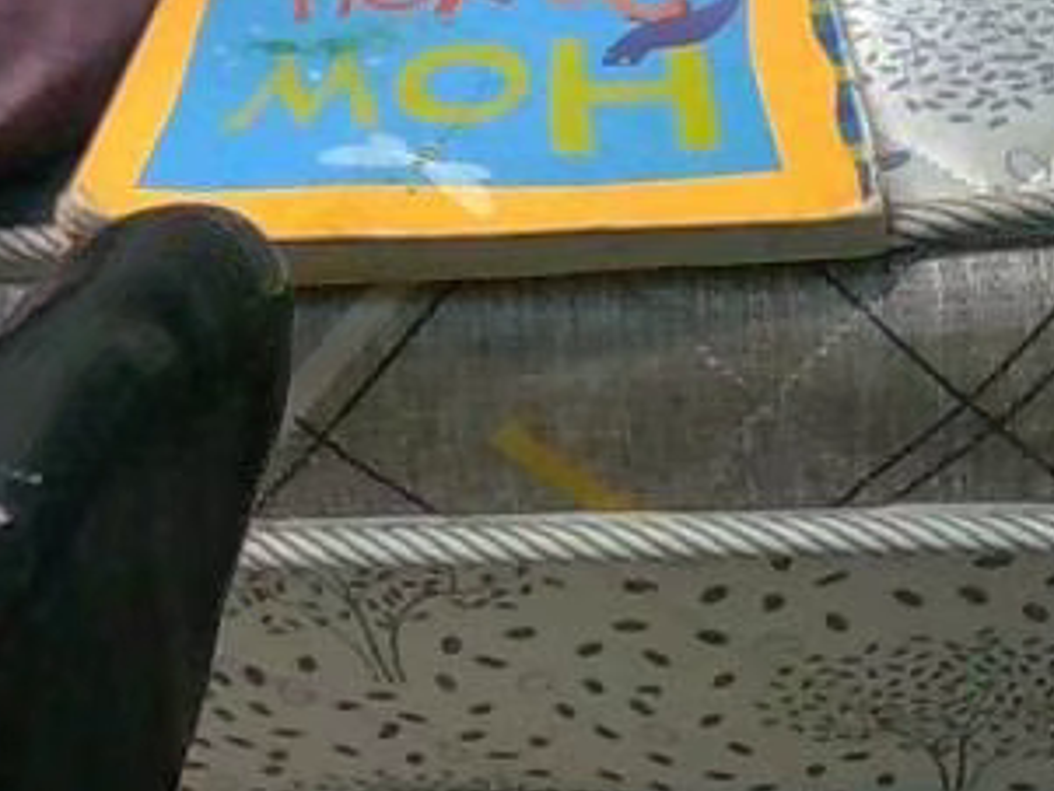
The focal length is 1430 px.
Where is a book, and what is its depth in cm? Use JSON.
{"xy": [484, 50], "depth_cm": 33.0}
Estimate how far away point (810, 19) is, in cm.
33.6
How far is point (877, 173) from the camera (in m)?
0.291
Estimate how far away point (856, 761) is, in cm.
37.7
